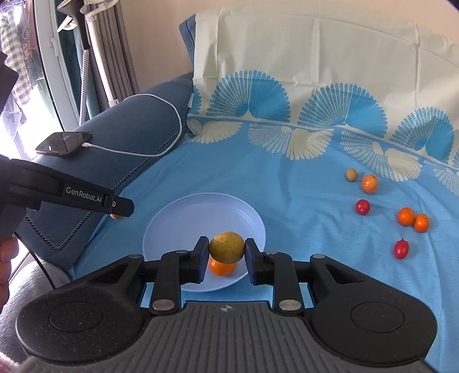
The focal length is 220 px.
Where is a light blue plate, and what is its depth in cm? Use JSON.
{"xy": [192, 217], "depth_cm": 38.3}
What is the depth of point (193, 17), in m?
0.545
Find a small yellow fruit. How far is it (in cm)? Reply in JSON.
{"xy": [227, 248], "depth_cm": 12.4}
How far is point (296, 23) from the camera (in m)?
0.440
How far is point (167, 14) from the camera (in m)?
0.661
